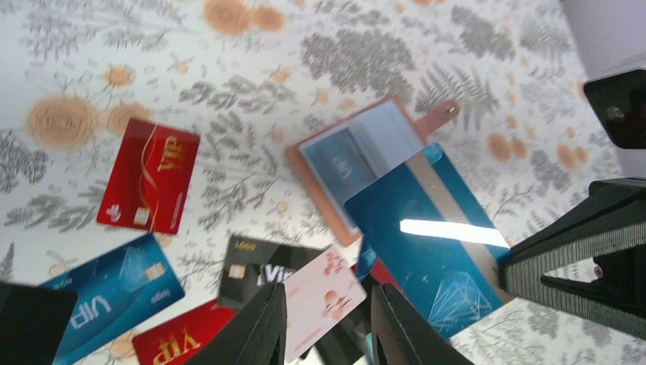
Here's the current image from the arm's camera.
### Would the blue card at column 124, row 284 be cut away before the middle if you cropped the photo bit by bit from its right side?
no

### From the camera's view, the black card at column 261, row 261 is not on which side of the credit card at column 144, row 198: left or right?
left

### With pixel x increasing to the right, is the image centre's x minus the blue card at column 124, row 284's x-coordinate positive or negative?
positive

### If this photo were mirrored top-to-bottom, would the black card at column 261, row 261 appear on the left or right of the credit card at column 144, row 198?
right

